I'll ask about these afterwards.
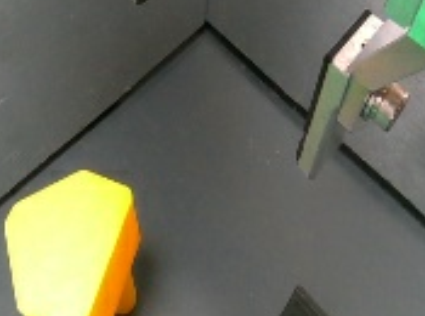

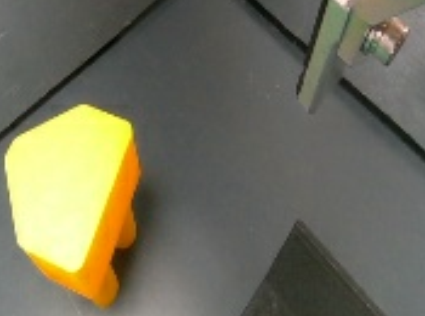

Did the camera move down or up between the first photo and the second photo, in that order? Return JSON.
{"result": "down"}
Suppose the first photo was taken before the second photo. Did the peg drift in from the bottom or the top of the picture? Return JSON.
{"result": "the bottom"}
